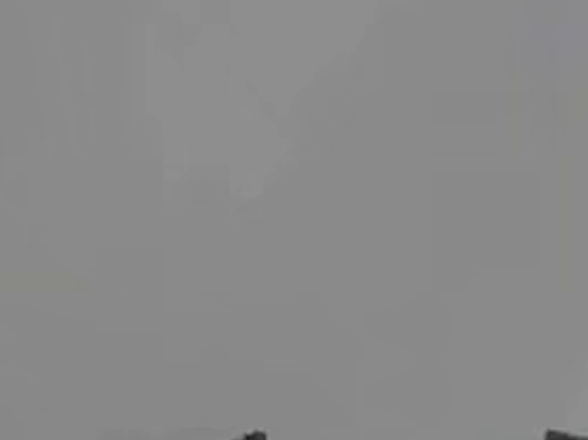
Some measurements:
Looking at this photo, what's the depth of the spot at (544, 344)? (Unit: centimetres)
It's about 56.0 cm away.
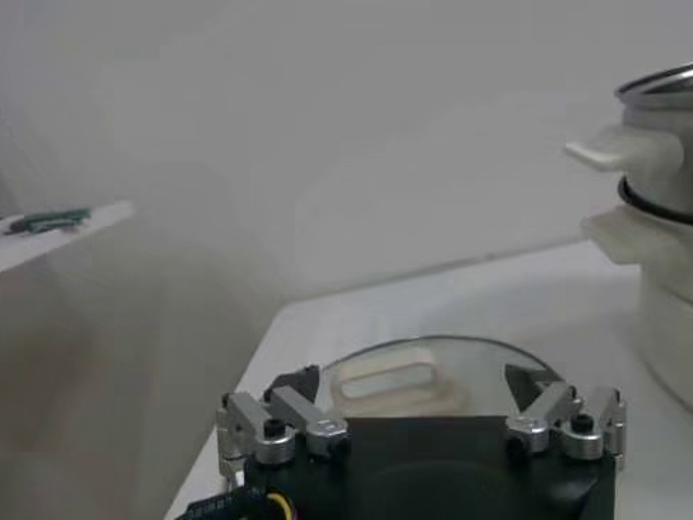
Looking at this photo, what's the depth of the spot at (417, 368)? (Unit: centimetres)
It's about 35.8 cm away.
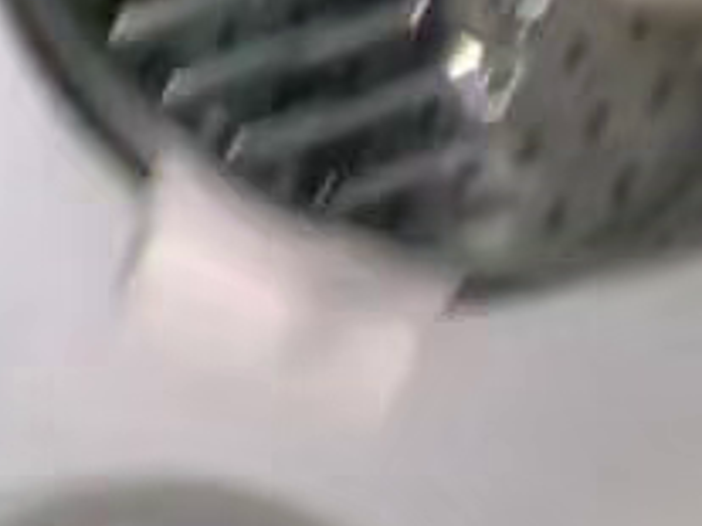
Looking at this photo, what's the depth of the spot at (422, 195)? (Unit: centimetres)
It's about 35.7 cm away.
